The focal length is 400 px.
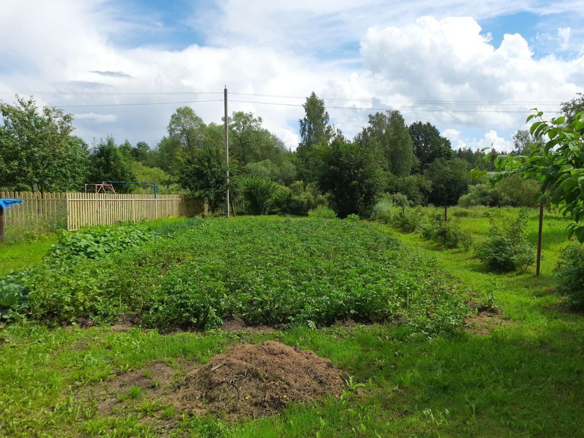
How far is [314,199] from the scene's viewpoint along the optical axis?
31.2 metres

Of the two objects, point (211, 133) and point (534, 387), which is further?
point (211, 133)

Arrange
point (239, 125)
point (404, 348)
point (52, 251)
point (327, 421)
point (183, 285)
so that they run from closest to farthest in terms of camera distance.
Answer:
point (327, 421), point (404, 348), point (183, 285), point (52, 251), point (239, 125)

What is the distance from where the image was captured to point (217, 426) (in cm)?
344

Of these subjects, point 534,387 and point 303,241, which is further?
point 303,241

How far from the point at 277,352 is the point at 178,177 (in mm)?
24318

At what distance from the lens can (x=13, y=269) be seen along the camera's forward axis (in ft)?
31.3

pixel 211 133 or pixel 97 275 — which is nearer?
pixel 97 275

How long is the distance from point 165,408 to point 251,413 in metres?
0.81

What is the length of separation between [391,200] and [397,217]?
25.6 feet

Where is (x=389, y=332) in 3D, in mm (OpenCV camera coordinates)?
(1369, 1582, 5547)

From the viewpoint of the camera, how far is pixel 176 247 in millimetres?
11219

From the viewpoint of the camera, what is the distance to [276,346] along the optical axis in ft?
14.5

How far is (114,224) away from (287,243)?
9.92m

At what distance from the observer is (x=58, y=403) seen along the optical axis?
12.6ft

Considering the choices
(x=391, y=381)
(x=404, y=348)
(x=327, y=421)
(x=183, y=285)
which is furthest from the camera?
(x=183, y=285)

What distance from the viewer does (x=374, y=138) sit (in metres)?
36.9

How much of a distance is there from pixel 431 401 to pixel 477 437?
61 centimetres

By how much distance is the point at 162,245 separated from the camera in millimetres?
11858

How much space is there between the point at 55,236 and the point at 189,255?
23.2 feet

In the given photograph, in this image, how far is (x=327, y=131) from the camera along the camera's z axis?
47471mm

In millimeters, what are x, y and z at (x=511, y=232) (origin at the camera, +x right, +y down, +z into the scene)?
(5858, 369, 10482)

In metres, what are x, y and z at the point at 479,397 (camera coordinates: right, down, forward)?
(1.81, 1.72, 3.79)
